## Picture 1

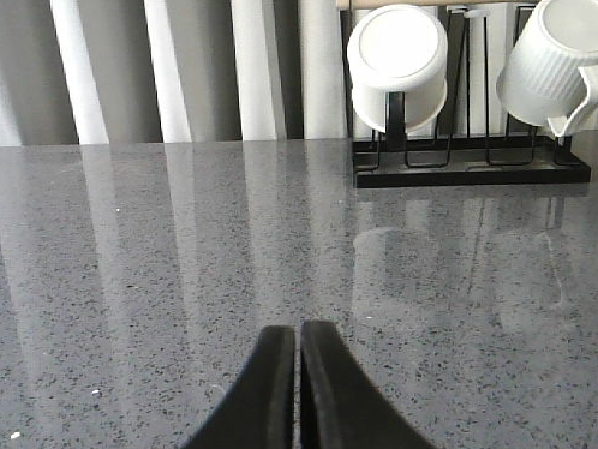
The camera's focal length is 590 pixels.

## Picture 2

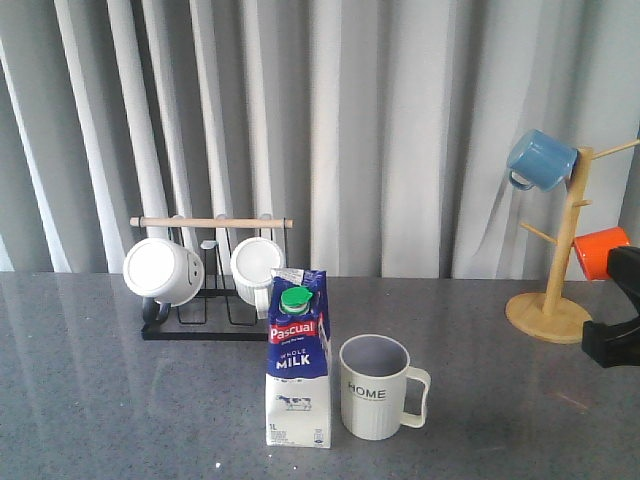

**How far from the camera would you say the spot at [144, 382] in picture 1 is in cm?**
The spot at [144, 382] in picture 1 sits about 32.3 cm away.

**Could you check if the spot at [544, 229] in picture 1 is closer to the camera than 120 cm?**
yes

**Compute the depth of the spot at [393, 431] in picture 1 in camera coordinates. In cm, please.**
Approximately 7.5 cm.

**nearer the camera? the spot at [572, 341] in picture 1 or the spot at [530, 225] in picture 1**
The spot at [572, 341] in picture 1 is nearer the lens.

